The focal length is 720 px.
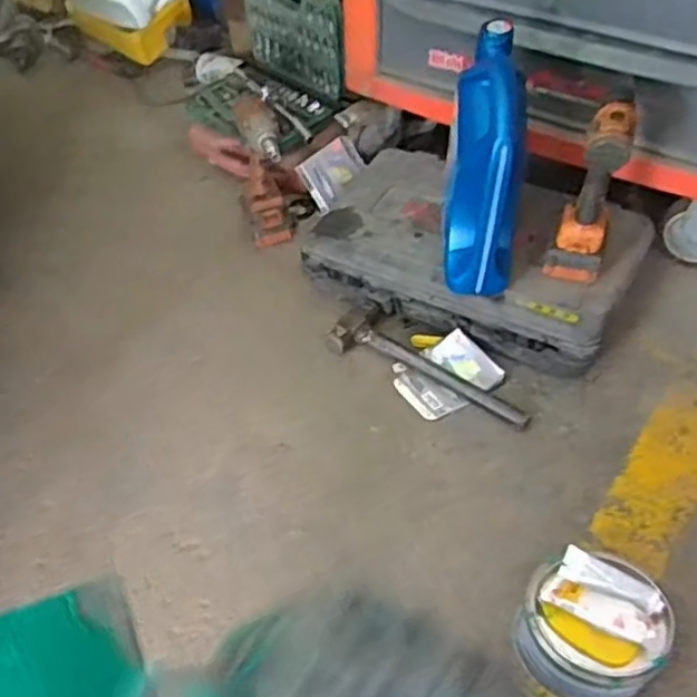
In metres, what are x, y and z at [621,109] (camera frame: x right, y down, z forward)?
(0.347, -0.302, 1.018)

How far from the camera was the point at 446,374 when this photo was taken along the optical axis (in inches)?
45.29

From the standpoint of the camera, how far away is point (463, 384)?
3.725ft

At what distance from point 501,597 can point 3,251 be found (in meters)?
1.10

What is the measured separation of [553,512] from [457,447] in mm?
161

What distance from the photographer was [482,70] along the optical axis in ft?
3.20

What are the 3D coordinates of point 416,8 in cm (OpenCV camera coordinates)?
(10.1, -54.2, 124.8)

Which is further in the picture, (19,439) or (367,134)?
(367,134)

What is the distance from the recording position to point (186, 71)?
1.68 m

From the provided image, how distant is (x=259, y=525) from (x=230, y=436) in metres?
0.16

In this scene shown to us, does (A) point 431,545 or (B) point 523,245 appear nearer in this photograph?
(A) point 431,545

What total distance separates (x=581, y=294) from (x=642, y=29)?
36.3cm

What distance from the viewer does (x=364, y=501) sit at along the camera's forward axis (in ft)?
3.25

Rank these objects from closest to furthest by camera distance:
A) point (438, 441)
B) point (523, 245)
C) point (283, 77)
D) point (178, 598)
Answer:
1. point (178, 598)
2. point (438, 441)
3. point (523, 245)
4. point (283, 77)

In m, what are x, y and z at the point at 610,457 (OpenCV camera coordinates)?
(0.362, 0.160, 1.046)

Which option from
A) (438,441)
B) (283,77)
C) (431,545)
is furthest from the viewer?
(283,77)

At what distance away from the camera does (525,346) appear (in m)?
1.14

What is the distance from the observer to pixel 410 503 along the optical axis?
1.02 metres

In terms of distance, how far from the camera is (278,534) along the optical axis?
975 mm

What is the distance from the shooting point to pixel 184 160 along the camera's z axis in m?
1.57

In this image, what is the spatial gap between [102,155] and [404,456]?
1.01m

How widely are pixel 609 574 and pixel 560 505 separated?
0.631 ft

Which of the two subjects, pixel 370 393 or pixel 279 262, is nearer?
pixel 370 393
